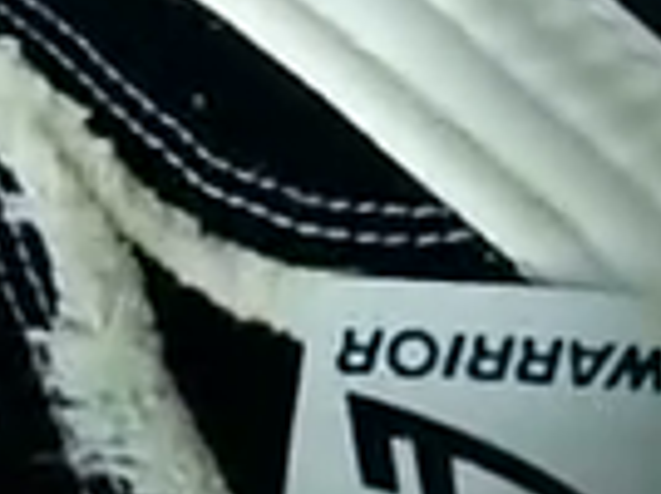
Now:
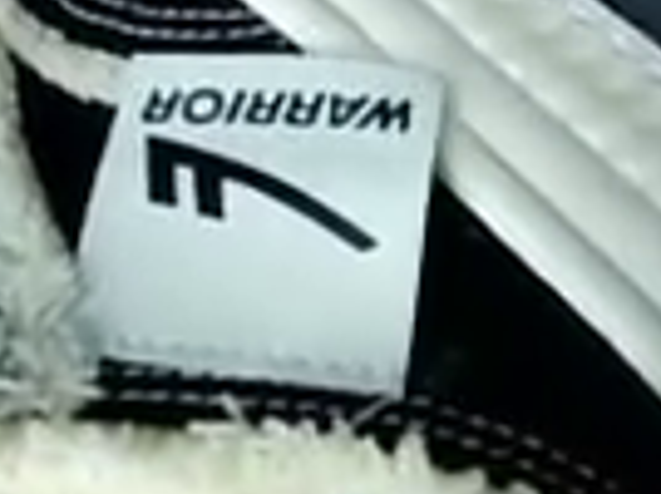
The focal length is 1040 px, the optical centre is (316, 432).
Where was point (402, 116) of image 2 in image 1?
[655, 370]
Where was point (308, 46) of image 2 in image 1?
[518, 258]
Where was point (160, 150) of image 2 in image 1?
[366, 414]
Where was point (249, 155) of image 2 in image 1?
[479, 424]
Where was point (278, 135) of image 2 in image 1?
[511, 395]
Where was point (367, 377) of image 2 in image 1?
out of view
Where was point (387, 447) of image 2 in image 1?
out of view
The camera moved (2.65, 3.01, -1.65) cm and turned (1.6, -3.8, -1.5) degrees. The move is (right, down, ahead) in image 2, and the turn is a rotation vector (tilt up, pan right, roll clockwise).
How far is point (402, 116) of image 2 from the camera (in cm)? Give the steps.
Match in image 1: (655, 370)
Lens distortion: too large to triangulate
Depth by eye ≈ 10.1 cm
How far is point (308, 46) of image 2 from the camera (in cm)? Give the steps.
Match in image 1: (518, 258)
Lens distortion: too large to triangulate
Depth by eye ≈ 10.7 cm
